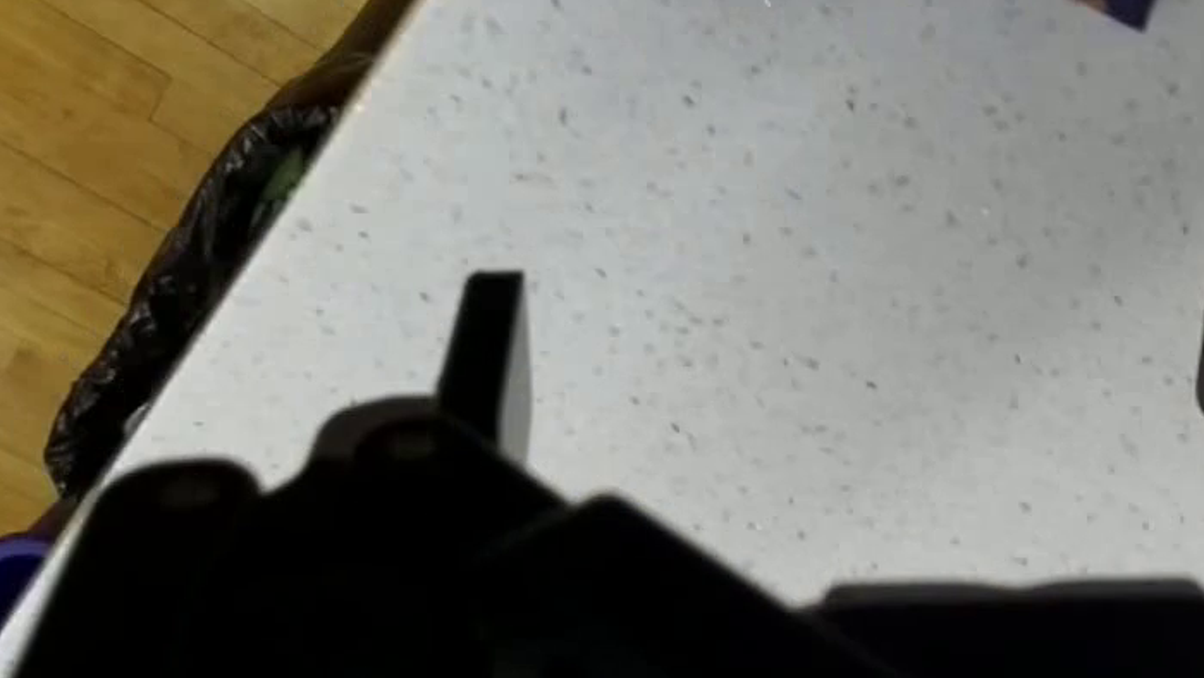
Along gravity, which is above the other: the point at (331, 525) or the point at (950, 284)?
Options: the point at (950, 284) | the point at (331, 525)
the point at (331, 525)
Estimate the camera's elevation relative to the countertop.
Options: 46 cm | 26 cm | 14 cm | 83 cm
26 cm
